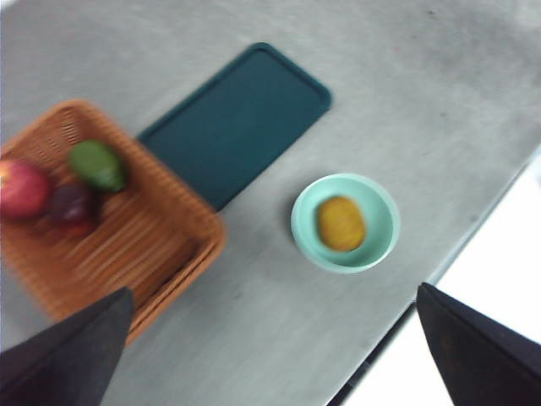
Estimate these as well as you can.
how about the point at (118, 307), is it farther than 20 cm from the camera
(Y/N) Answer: N
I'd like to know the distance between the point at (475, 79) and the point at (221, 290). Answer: 49.0 cm
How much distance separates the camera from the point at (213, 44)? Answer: 61.8 cm
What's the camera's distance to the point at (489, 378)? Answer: 8.6 cm
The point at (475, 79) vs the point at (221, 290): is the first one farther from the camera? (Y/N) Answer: Y
